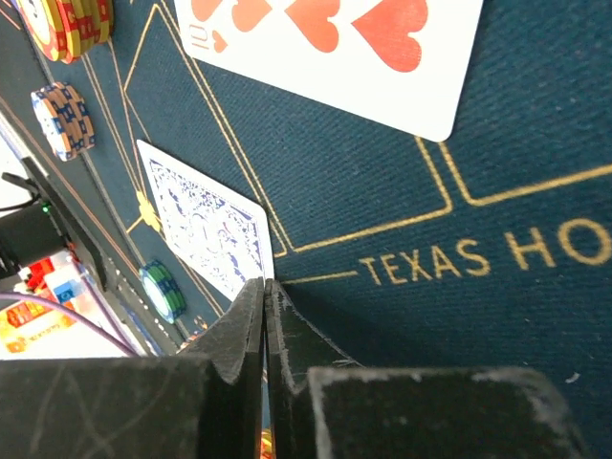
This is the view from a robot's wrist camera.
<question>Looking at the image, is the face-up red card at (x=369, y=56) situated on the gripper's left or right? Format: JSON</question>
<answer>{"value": "right"}</answer>
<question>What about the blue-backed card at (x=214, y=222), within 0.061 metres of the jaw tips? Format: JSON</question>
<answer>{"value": true}</answer>
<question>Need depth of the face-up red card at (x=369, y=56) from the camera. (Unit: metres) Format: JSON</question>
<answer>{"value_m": 0.078}</answer>
